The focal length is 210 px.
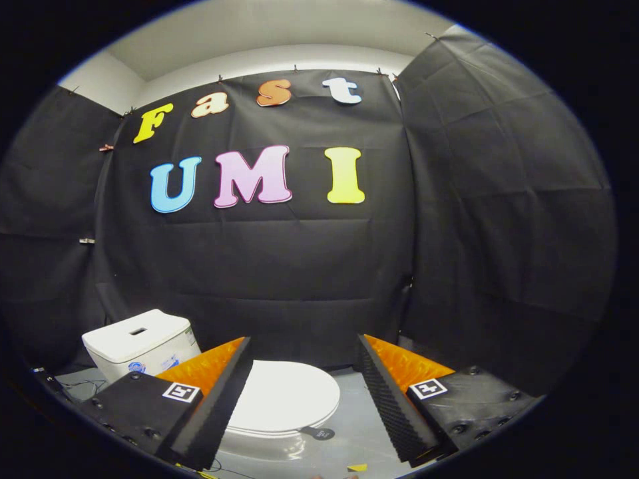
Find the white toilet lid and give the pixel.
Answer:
(287, 396)

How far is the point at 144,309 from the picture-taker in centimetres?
94.2

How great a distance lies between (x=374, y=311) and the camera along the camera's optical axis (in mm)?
958

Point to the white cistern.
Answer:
(140, 342)

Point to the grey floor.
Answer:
(360, 426)

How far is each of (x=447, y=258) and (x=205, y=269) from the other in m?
1.083

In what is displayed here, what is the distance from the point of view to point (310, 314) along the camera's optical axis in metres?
0.952

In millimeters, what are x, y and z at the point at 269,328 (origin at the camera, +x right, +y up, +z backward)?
(-239, -503, -952)

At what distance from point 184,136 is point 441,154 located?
1324 millimetres

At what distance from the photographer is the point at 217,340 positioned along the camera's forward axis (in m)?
0.952

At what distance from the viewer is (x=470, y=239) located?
2.047ft

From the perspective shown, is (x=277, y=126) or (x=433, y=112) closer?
(x=433, y=112)

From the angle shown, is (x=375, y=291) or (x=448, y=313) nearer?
(x=448, y=313)

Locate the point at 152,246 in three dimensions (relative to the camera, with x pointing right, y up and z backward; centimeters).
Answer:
(-91.8, -4.1, -91.9)

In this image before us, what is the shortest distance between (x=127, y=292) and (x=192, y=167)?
1.022 m

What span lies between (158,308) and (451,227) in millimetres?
1581

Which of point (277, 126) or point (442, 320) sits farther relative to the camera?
point (277, 126)

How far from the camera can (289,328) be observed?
953mm

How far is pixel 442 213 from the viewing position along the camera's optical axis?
0.750m

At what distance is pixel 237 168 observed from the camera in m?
0.917
